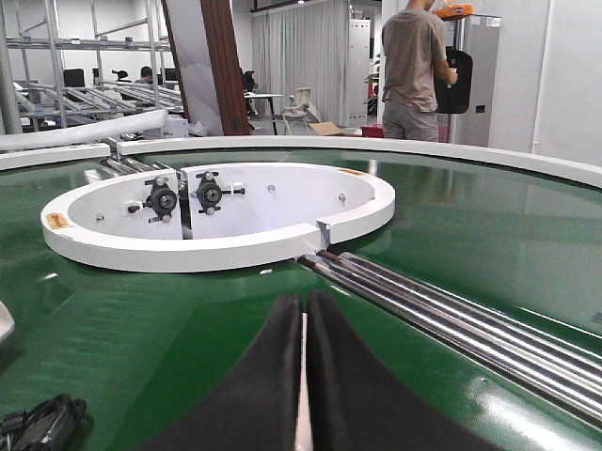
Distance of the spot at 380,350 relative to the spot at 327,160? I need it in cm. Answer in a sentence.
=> Going straight from the spot at 327,160 to the spot at 380,350 covers 105.8 cm.
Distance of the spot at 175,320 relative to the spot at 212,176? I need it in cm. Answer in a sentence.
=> Going straight from the spot at 212,176 to the spot at 175,320 covers 66.8 cm.
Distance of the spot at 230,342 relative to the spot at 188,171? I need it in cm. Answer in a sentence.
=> Going straight from the spot at 188,171 to the spot at 230,342 covers 71.4 cm.
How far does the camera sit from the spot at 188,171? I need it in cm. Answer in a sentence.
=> The distance between the lens and the spot at 188,171 is 111.8 cm.
